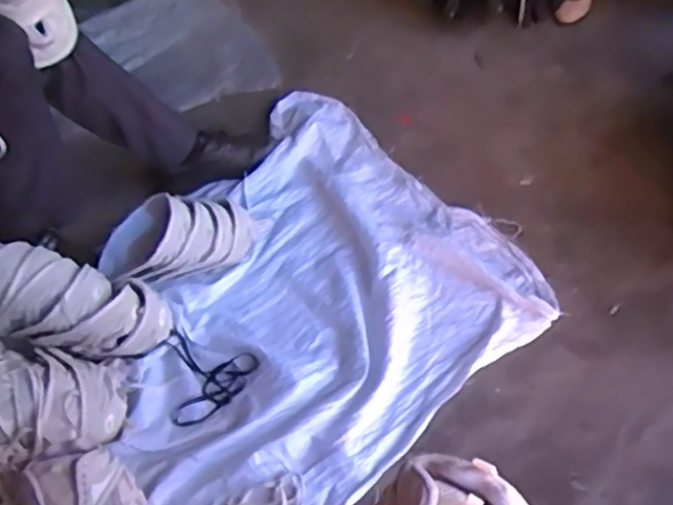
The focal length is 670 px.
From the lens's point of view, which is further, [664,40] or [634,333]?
[664,40]

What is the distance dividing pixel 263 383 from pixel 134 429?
0.206 meters

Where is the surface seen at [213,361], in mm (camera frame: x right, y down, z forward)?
(-203, 180, 1112)

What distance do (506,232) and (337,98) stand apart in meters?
0.505

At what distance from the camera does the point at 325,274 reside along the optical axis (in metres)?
1.194

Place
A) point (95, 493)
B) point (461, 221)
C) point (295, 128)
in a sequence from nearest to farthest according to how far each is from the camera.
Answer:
point (95, 493), point (461, 221), point (295, 128)

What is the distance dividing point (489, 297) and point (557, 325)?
0.119m

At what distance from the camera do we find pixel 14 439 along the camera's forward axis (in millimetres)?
928

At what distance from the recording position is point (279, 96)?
146.8 centimetres

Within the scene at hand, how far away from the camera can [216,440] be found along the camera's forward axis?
1.009 m

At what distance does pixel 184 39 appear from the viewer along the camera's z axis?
150.5 cm

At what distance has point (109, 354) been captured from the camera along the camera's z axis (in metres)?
1.071

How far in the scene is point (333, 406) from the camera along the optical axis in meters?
1.038

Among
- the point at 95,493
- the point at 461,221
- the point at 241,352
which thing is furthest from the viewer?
the point at 461,221

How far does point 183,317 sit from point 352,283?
296 millimetres

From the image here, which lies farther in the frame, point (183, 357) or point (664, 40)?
point (664, 40)

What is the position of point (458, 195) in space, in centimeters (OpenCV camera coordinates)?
(23.6, -11.0, 130.2)

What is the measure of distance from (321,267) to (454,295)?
24.1cm

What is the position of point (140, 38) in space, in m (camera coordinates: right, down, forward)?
(-0.448, -0.488, 1.535)

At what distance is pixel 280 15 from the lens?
152.5cm

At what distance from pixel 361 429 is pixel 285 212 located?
0.460 m

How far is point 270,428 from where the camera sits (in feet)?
3.362

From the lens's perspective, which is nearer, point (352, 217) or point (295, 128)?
point (352, 217)
